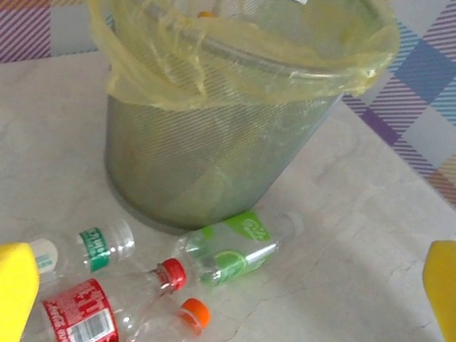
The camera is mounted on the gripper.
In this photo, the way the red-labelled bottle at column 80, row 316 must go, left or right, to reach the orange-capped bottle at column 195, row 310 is right.
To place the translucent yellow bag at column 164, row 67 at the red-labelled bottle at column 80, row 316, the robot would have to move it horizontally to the left in the image.
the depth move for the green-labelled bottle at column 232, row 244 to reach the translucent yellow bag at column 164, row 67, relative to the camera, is closer
